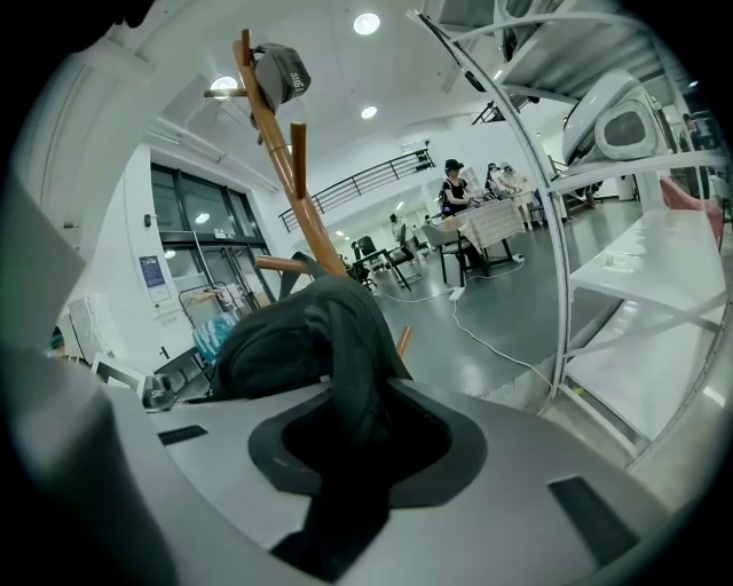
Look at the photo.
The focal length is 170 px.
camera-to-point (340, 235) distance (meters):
5.81
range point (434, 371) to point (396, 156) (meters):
6.76
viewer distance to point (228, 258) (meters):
3.17
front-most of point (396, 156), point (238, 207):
point (238, 207)
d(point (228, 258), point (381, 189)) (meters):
5.00
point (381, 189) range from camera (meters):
5.36
